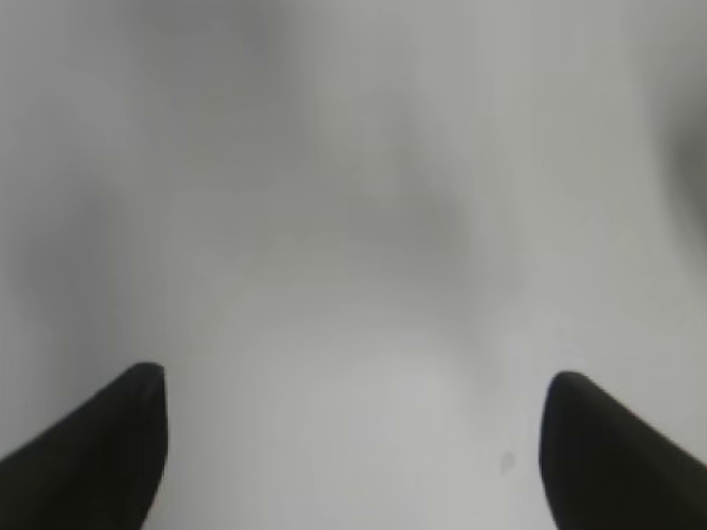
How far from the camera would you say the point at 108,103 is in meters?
0.203

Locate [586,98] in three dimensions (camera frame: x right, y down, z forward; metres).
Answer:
(0.076, -0.055, 0.201)

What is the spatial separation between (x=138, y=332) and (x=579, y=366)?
146 millimetres

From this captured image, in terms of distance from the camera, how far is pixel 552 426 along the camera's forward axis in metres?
0.117

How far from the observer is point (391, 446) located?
0.208 m

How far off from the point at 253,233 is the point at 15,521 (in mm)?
139

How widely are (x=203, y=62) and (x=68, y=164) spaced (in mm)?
57

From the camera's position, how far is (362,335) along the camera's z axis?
0.676 feet

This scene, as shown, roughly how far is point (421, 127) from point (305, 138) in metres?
0.039

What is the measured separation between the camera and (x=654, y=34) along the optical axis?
20.0cm

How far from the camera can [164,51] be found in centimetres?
20.2

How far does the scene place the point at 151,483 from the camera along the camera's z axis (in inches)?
4.46

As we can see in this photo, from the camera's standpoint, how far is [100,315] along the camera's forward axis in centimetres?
20.7

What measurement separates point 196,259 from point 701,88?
6.88 inches

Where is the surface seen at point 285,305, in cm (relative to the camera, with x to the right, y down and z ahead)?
(-2.3, 1.3, 20.6)

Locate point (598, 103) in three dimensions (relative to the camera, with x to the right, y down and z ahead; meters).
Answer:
(0.080, -0.053, 0.201)

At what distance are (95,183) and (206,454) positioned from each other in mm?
97

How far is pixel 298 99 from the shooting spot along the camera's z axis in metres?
0.202
